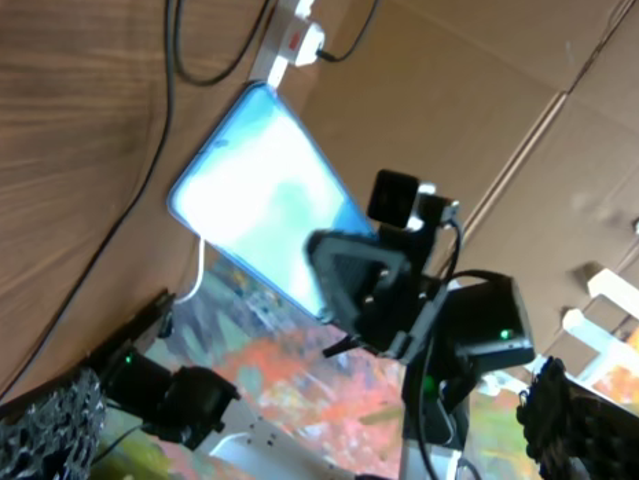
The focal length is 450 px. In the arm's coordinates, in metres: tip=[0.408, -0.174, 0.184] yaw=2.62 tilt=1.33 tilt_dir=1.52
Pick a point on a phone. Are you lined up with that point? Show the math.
Phone: pixel (259, 193)
Spot straight below the gripper: left of the picture
Offset right in the picture ≈ 0.040 m
Offset up in the picture ≈ -0.124 m
Picture right, in the arm's axes = (cos(yaw), sin(yaw)) = (cos(2.62), sin(2.62)) = (-0.867, 0.498)
Picture up, in the arm's axes = (-sin(yaw), cos(yaw)) = (-0.498, -0.867)
Move = offset right × picture right + offset up × picture up = 0.040 × (-0.867, 0.498) + (-0.124) × (-0.498, -0.867) = (0.027, 0.127) m
Goal = tip + move = (0.408, -0.174) + (0.027, 0.127) = (0.435, -0.047) m
Distance to move = √(0.027² + 0.127²) = 0.130 m
Lined up (within 0.02 m)? 0.130 ≥ 0.02, so no
